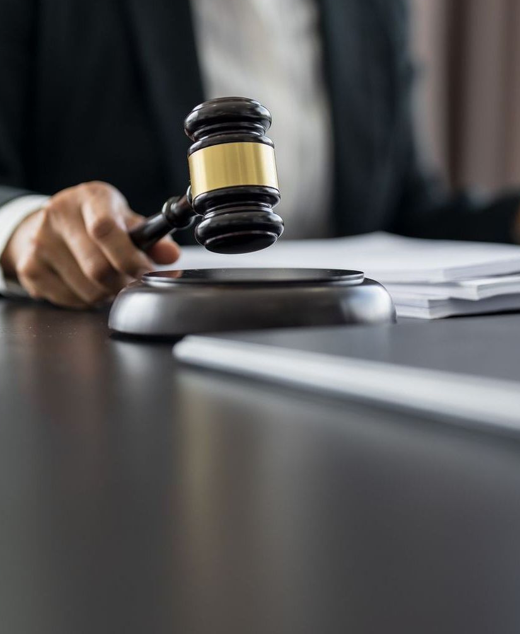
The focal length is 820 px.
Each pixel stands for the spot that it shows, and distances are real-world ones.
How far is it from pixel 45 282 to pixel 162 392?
0.38 meters

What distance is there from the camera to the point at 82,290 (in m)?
0.59

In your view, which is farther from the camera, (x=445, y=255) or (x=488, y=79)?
(x=488, y=79)

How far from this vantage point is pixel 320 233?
145 cm

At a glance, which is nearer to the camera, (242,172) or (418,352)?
(418,352)

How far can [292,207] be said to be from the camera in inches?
54.8

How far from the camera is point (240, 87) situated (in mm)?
1313

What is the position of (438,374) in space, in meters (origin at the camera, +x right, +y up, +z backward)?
(0.05, -0.02, -0.23)

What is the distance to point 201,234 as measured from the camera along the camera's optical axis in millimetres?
411

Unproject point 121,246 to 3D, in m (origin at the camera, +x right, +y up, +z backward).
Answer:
(-0.10, 0.05, -0.57)

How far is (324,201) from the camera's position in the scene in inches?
56.7

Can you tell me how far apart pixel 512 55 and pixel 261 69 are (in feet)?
4.60

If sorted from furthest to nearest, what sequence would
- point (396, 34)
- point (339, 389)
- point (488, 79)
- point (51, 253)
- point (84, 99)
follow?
point (488, 79) > point (396, 34) > point (84, 99) > point (51, 253) > point (339, 389)

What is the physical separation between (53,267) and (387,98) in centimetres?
105

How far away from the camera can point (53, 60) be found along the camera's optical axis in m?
1.17

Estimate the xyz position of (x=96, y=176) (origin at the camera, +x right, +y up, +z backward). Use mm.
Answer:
(-246, 212, -1233)

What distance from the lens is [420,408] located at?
9.1 inches

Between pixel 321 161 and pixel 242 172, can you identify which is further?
pixel 321 161

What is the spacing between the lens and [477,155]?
243cm

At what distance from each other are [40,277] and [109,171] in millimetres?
636

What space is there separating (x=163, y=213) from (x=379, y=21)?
1.17m

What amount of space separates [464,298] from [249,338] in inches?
7.2

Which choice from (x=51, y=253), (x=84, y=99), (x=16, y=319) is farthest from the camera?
(x=84, y=99)
